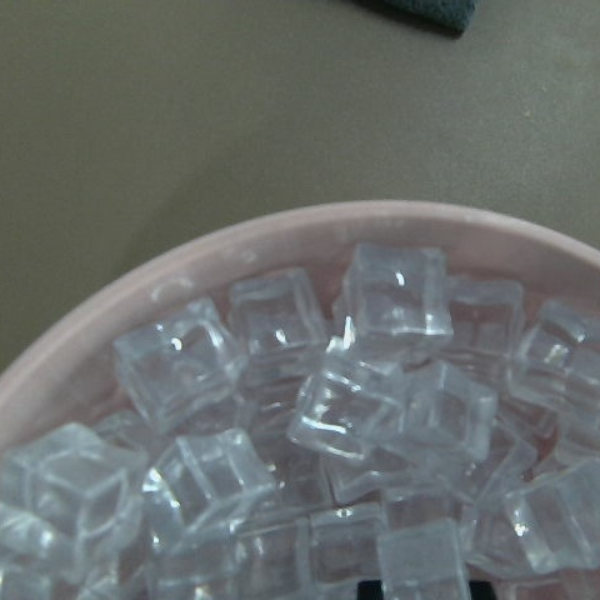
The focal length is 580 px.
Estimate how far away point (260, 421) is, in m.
0.15
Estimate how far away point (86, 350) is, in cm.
11.8
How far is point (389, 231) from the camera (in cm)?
12.6
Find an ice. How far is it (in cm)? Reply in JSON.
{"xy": [180, 363], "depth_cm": 13.7}
